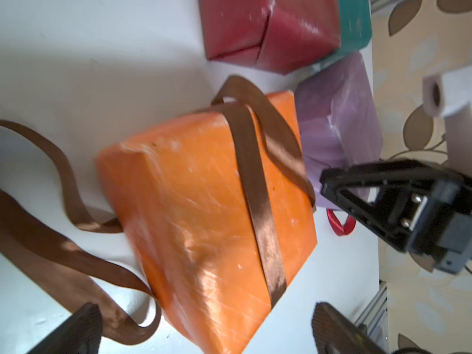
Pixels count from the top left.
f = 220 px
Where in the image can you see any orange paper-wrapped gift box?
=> (x=194, y=198)
